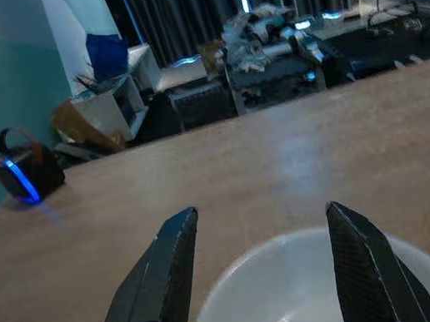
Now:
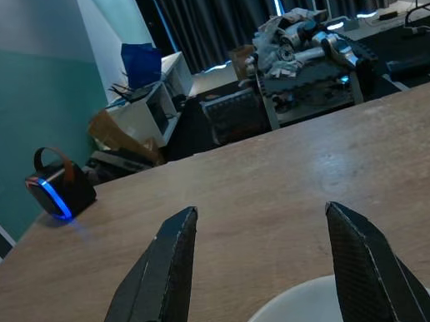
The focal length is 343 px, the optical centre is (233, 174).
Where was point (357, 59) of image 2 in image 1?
[323, 56]
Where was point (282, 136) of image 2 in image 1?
[252, 120]
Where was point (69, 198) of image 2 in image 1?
[37, 180]
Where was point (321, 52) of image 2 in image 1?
[289, 48]
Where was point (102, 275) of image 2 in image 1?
[74, 252]
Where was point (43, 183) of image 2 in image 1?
[10, 164]
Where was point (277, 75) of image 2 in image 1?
[246, 69]
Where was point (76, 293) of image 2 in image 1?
[48, 269]
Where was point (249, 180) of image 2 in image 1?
[221, 160]
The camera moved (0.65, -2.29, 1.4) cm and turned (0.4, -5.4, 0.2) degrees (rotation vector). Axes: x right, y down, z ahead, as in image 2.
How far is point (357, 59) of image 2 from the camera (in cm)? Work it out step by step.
Match in image 1: (323, 56)
Lens distortion: small
Without the rotation = (323, 56) rotated by (-0.4, 5.4, -0.2) degrees = (358, 55)
Parallax in y = 55 - 59 = -4 px, too small to triangulate
Depth by eye: about 147.7 cm
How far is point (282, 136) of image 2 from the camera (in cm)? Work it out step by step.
Match in image 1: (252, 120)
Lens distortion: small
Without the rotation = (252, 120) rotated by (-0.4, 5.4, -0.2) degrees = (284, 122)
Parallax in y = 122 - 136 = -14 px
Pixels from centre = 122 - 174 = -52 px
Depth = (focal length * move down - pixels from centre * move ahead) / parallax = (343 * (-2.29) - (-52) * 1.4) / (-14) = (-785.47 - (-72.8)) / (-14) = -712.67 / (-14) = 50.9 cm
